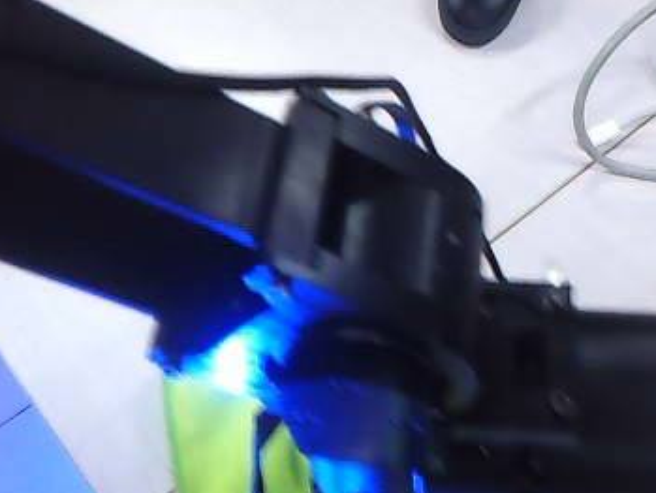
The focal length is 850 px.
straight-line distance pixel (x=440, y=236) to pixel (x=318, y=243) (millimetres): 30
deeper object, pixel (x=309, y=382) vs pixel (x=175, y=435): pixel (x=175, y=435)
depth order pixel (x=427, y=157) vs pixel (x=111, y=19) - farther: pixel (x=111, y=19)
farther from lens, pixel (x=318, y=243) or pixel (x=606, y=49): pixel (x=606, y=49)
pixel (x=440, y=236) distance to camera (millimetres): 187
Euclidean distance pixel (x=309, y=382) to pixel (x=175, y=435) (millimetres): 269
